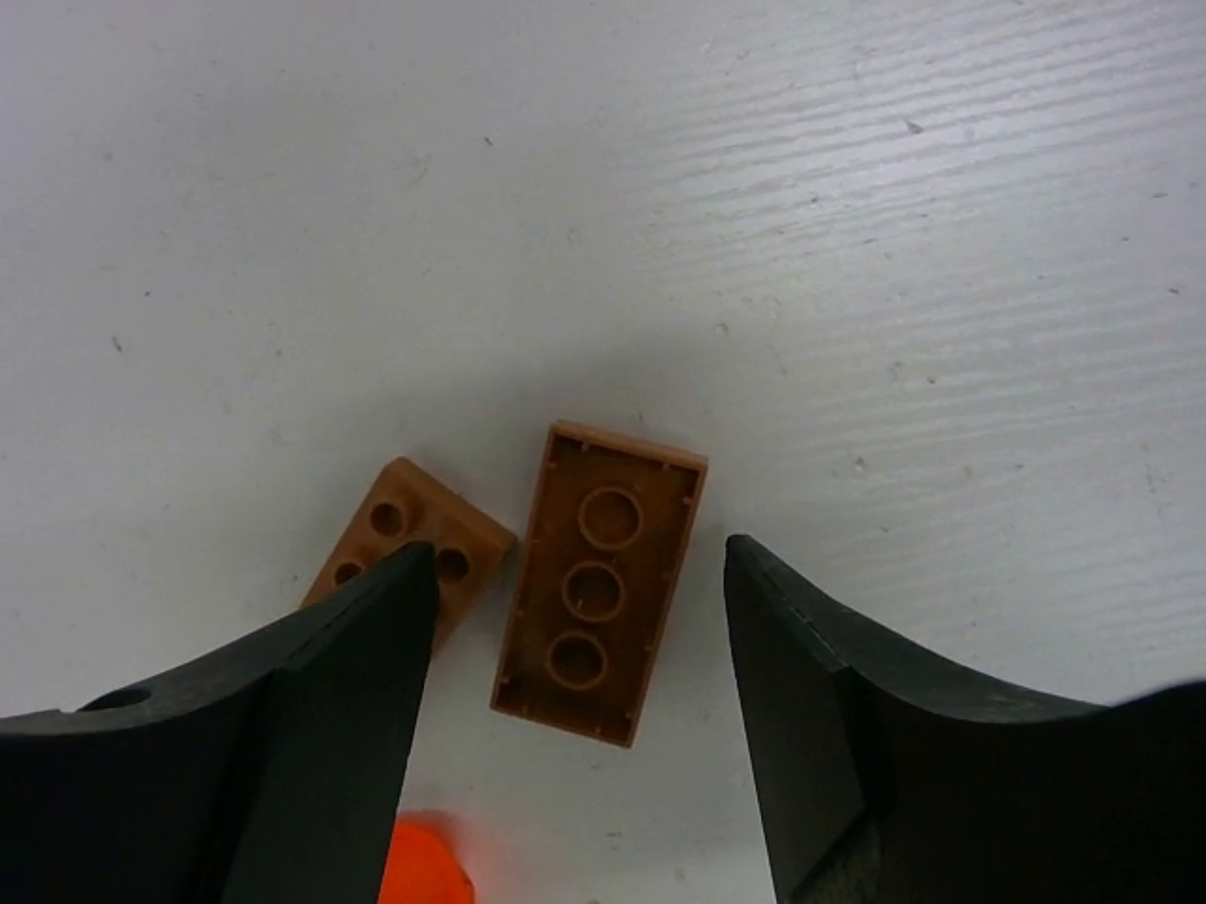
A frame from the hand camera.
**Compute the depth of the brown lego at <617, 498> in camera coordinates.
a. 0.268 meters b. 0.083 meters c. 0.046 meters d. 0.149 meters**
d

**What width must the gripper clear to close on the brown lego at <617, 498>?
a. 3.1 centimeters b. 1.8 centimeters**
a

